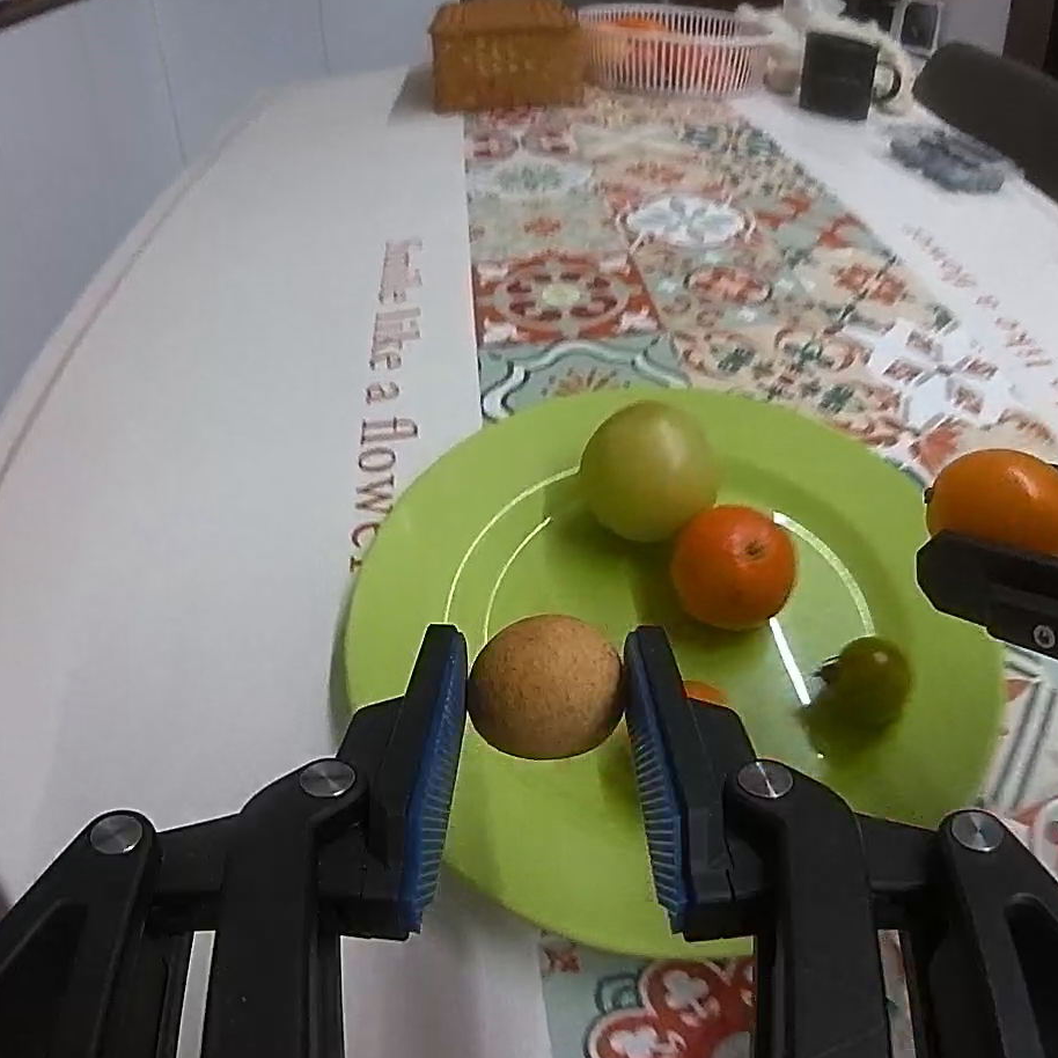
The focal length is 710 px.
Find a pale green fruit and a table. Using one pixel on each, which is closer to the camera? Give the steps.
Pale green fruit: at (648, 471), depth ≈ 23.2 cm
Table: at (148, 431), depth ≈ 32.7 cm
Depths: 23.2 < 32.7
Answer: pale green fruit
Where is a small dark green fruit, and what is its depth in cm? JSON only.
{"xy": [868, 682], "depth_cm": 19.2}
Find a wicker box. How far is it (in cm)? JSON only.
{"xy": [509, 54], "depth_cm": 64.3}
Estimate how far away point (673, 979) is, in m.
0.156
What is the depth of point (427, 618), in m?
0.227
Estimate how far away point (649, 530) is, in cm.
23.6
